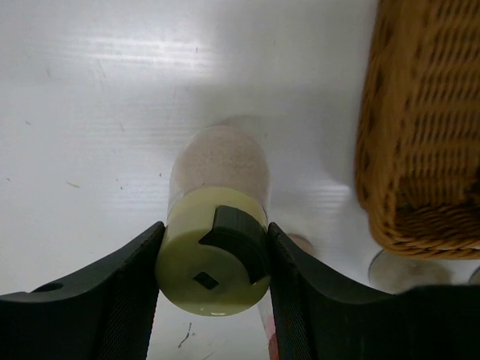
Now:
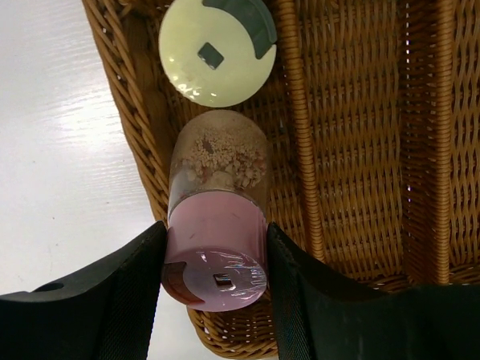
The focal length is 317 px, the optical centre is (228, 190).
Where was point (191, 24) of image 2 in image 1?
out of view
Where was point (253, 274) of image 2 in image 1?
moved
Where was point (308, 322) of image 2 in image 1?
on the gripper
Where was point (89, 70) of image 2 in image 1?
out of view
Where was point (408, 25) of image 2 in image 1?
out of view
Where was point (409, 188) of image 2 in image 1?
out of view
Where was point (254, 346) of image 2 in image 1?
[429, 243]
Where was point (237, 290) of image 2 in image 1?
moved
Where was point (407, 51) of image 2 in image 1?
out of view
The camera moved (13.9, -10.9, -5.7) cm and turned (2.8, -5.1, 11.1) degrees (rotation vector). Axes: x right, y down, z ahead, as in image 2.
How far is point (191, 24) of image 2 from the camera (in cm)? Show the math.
Same point in image 1: out of view, so can't triangulate
Depth ~ 12.1 cm
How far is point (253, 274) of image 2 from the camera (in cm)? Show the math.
Same point in image 1: it moved, so can't triangulate
Depth ~ 12.4 cm
